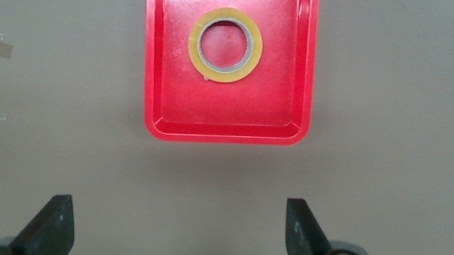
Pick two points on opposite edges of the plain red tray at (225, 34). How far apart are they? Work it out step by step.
Real span ≈ 26.5 cm
Edges: (146, 32), (315, 38)
Span in the image = √((315 - 146)² + (38 - 32)²) = 169 px
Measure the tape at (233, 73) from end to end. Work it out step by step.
Real span ≈ 11.2 cm
Edges: (225, 7), (225, 82)
Span in the image = 82 - 7 = 75 px
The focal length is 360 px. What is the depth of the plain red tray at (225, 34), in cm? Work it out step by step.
Depth = focal length × real span / span in the image = 360 × 26.5 / 169 = 56.4 cm
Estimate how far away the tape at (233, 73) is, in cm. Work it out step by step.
Depth = focal length × real span / span in the image = 360 × 11.2 / 75 = 53.8 cm
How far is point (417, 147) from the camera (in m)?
0.613
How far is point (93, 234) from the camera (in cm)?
63.1
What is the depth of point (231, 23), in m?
0.589
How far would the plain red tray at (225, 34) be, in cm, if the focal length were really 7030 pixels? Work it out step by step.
Depth = focal length × real span / span in the image = 7030 × 26.5 / 169 = 1102.3 cm
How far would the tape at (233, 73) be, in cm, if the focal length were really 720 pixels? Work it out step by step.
Depth = focal length × real span / span in the image = 720 × 11.2 / 75 = 107.5 cm
